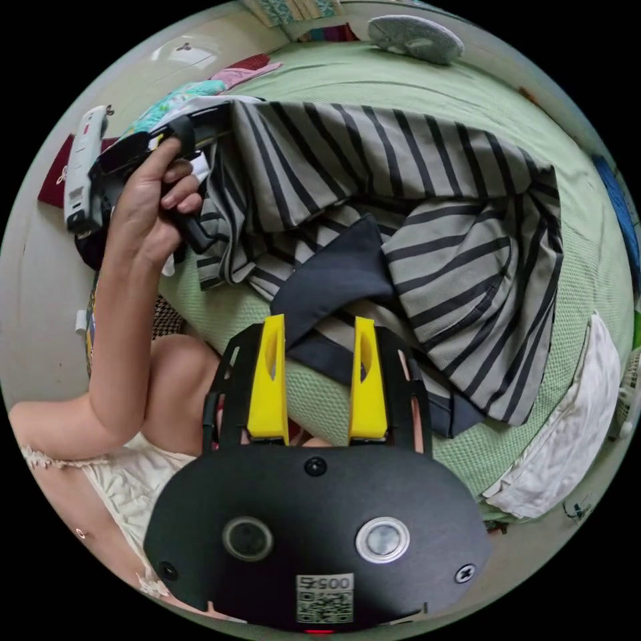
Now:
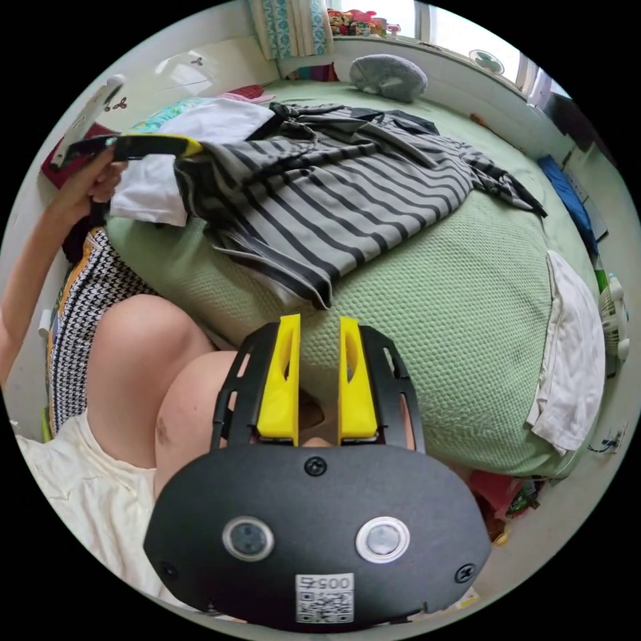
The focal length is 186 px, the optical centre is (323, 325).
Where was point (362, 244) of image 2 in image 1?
[338, 344]
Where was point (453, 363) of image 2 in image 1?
hidden
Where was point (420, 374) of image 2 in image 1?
hidden
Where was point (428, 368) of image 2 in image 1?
hidden
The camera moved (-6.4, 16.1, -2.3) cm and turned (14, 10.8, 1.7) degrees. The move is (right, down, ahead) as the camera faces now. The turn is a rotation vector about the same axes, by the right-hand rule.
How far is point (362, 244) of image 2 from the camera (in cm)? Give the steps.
In image 1: (338, 344)
Lens distortion: small
Without the rotation = (338, 344) rotated by (-14, -10.8, -1.7) degrees = (304, 392)
Shift in y = 392 - 244 = 148 px
Pixels from centre = 392 - 325 = 67 px
Depth = (focal length * move down - pixels from centre * move ahead) / shift = (186 * 16.1 - 67 * (-2.3)) / 148 = (2994.6 - (-154.1)) / 148 = 3148.7 / 148 = 21.3 cm
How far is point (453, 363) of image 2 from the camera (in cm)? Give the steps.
In image 1: hidden, so can't triangulate
Estimated depth ≈ 18.2 cm
